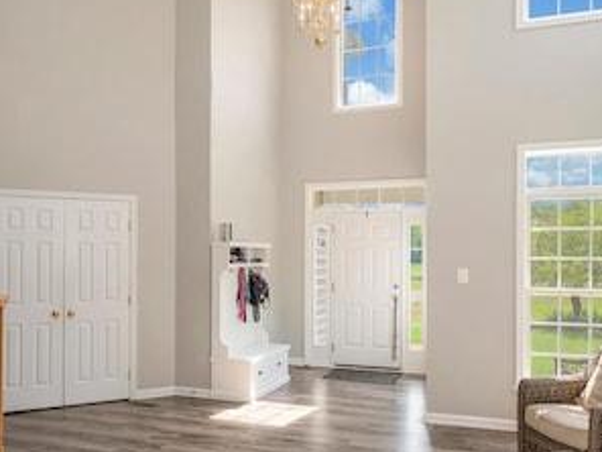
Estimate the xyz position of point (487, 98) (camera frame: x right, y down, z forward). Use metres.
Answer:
(1.59, -1.05, 4.51)

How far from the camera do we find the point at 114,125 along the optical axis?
18.3 ft

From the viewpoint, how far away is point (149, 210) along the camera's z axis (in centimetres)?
567

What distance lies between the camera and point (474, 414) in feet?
14.2

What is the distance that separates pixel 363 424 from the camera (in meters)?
4.44

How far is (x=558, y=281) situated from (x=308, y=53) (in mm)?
4554

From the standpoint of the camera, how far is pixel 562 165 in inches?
171

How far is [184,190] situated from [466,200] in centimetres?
295

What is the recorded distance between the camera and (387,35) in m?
7.04

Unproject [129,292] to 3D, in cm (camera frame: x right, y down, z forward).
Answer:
(-178, 72, 552)

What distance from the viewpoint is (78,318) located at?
5273 mm

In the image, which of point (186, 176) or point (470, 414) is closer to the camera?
point (470, 414)

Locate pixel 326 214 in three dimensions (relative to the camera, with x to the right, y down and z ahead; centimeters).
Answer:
(36, -11, 709)

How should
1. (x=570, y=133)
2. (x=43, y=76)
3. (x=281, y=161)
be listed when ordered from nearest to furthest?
(x=570, y=133) < (x=43, y=76) < (x=281, y=161)

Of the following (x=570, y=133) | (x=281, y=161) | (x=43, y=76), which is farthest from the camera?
(x=281, y=161)

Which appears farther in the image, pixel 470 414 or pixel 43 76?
pixel 43 76

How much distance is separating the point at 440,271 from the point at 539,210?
3.17ft

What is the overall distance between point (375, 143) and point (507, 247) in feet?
9.47

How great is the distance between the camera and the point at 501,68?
4.50 meters

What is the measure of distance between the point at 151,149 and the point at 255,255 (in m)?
1.66

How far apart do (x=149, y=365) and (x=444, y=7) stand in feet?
14.8

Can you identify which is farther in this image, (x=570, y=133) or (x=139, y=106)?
(x=139, y=106)

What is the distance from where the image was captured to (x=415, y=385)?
5.83m
